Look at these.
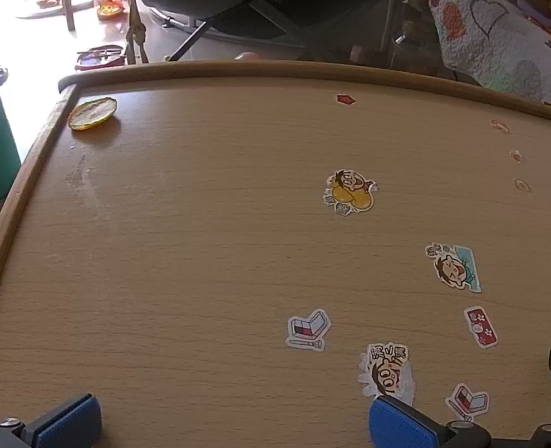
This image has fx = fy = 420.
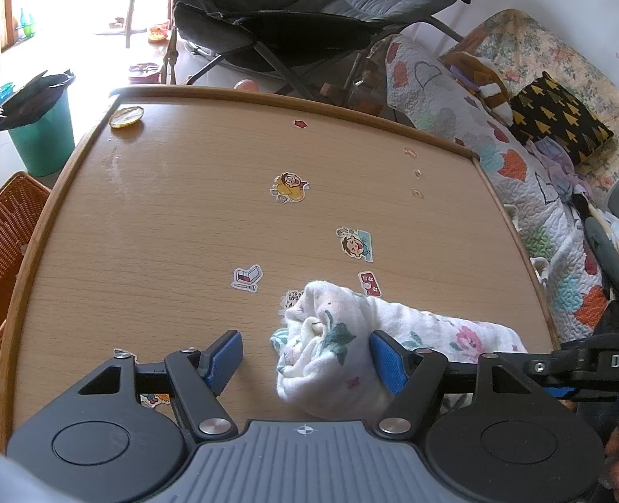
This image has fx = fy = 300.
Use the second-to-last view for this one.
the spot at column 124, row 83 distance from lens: 29.4 centimeters
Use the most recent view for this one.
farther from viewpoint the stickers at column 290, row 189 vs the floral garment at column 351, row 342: The stickers
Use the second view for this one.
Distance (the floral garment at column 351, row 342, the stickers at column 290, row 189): 14.7 centimeters
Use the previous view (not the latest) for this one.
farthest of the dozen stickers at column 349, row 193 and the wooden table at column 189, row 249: The dozen stickers
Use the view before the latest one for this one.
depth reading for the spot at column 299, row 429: 13.9 centimeters
